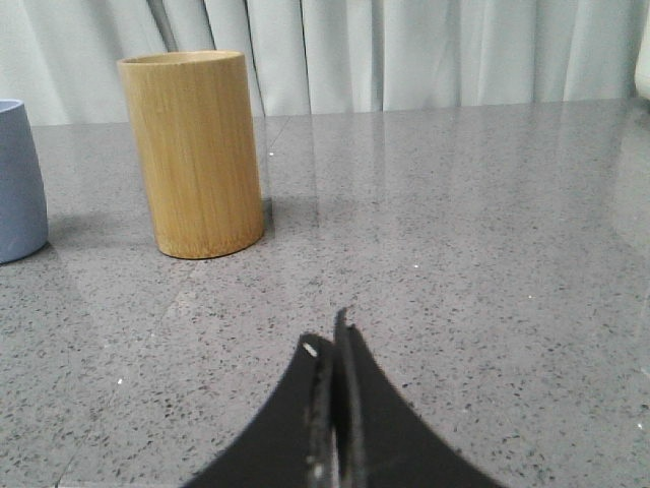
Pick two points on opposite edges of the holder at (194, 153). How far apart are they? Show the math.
True size ≈ 7.8 cm
Edges: (139, 162), (256, 146)
Size in pixels = √((256 - 139)² + (162 - 146)²) = 118 px
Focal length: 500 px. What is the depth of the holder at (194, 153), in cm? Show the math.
Depth = focal length · true size / size in pixels = 500 · 7.8 / 118 = 33.1 cm
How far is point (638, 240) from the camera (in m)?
0.334
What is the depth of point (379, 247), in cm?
34.8
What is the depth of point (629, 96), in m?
0.698
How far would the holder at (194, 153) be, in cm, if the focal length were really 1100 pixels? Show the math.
Depth = focal length · true size / size in pixels = 1100 · 7.8 / 118 = 72.7 cm
